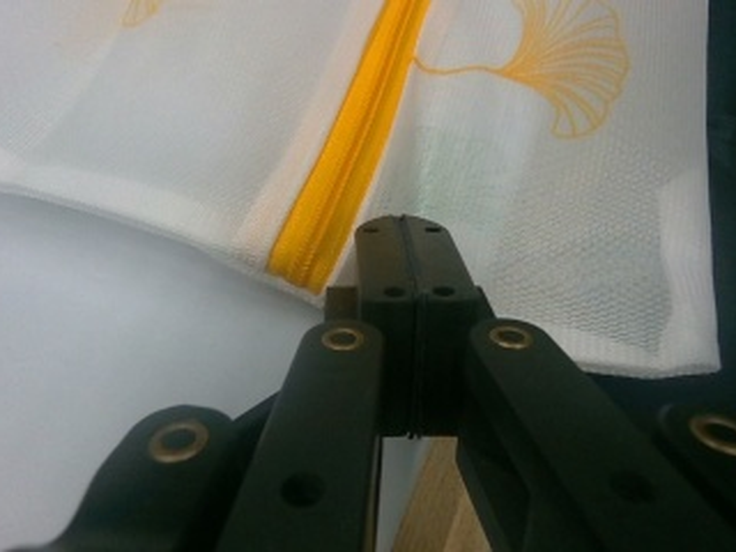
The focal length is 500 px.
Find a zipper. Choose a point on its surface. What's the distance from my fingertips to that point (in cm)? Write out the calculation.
Where the fingertips would meet: pixel (411, 304), depth ≈ 11.2 cm
Zipper: pixel (346, 150), depth ≈ 12.0 cm
Forward = object depth - fingertip depth = 12.0 - 11.2 = 0.8 cm
Right of the fingertips ≈ -1.5 cm
Down from the fingertips ≈ -3.7 cm
Straight-line distance = √(forward² + right² + down²) = √(0.8² + (-1.5)² + (-3.7)²) = 4.1 cm
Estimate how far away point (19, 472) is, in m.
0.10
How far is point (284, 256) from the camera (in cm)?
10.9
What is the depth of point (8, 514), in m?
0.09
